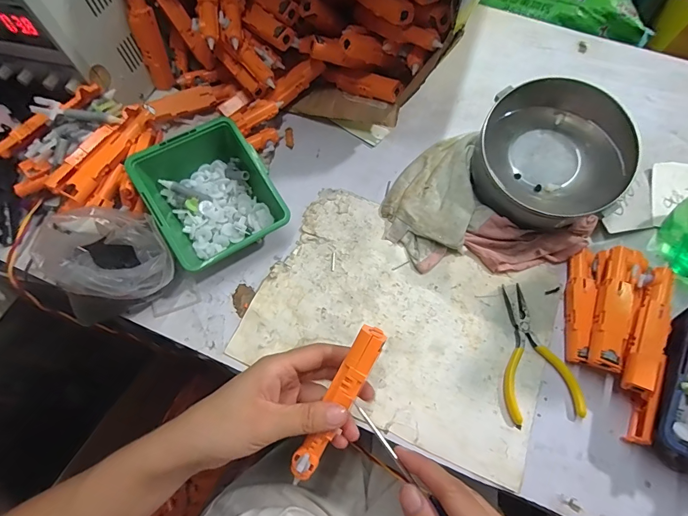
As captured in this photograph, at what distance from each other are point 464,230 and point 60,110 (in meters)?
0.410

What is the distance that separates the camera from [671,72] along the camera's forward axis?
0.486 meters

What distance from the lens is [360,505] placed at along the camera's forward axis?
0.412 metres

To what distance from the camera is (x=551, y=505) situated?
0.305 metres

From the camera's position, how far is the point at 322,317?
1.177 feet

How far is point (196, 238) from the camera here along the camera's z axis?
1.215 ft

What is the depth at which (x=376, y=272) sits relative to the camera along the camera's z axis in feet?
1.247

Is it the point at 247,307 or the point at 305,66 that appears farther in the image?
the point at 305,66

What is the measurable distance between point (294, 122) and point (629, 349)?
0.415 meters

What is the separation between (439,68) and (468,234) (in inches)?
9.77

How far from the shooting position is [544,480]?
1.025 feet

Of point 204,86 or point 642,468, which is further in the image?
point 204,86

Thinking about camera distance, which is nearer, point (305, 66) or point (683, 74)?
point (305, 66)

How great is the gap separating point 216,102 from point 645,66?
0.555 m

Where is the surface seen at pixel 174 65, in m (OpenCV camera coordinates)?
(-0.199, -0.226, 0.437)

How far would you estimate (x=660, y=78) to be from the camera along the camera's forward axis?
1.579 feet

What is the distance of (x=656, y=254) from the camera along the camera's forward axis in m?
0.394

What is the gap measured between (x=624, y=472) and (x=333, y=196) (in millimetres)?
366

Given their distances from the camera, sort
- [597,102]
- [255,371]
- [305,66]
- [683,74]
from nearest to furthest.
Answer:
[255,371] → [597,102] → [305,66] → [683,74]

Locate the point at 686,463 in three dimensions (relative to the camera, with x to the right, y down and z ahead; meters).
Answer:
(0.291, 0.175, 0.316)

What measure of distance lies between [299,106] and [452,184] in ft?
0.683

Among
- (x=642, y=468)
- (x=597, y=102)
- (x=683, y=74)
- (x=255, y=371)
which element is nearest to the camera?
(x=255, y=371)

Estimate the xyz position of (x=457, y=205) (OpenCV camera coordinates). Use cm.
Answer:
(11.7, -5.5, 38.4)
